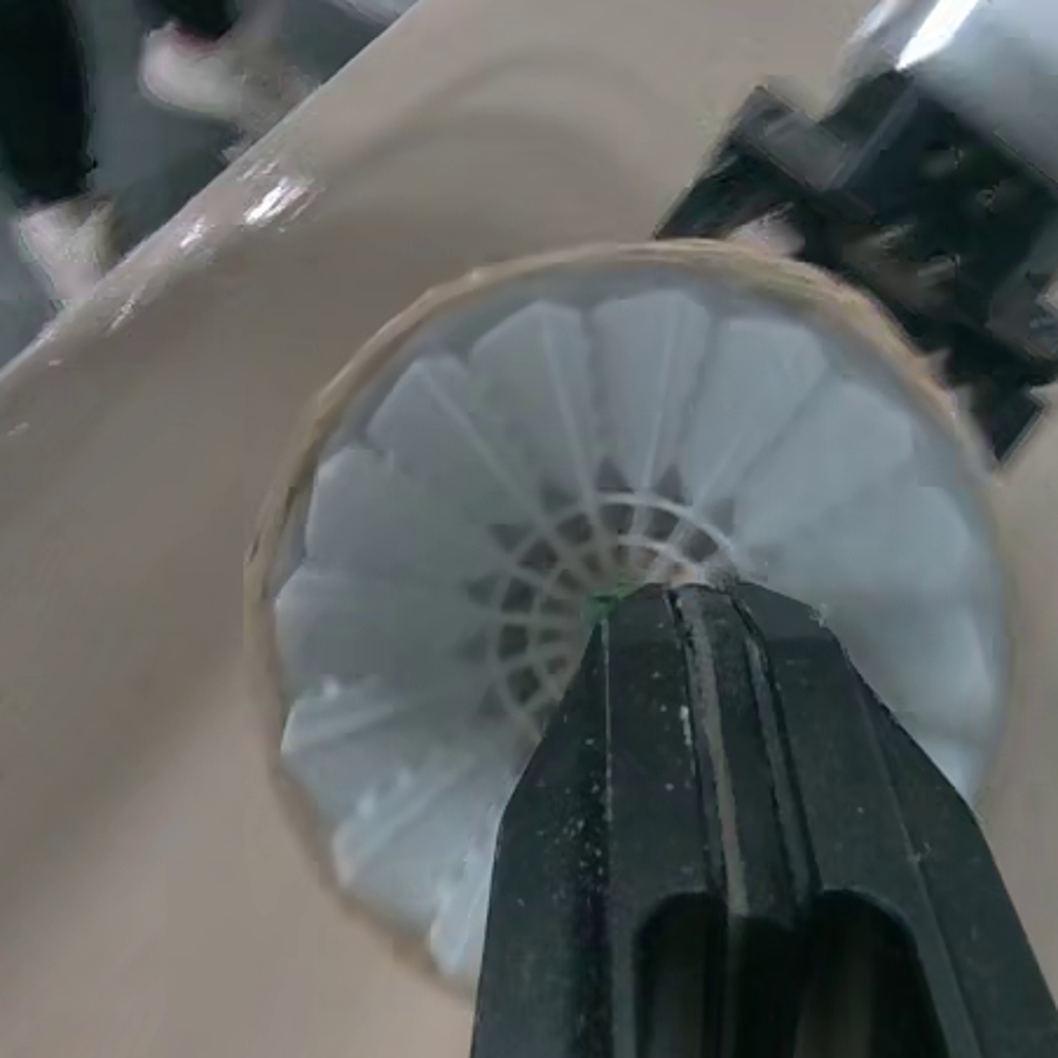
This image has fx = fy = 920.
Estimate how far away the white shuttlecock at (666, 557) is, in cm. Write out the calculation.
Physical size: about 8.4 cm
Endpoints: (270, 705), (978, 442)
Size in pixels = sqrt((978 - 270)^2 + (705 - 442)^2) = 755 px
Distance from the camera = focal length * physical size / size in pixels = 920 * 8.4 / 755 = 10.2 cm
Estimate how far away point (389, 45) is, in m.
0.297
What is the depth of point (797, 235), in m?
0.167
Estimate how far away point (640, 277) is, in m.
0.103
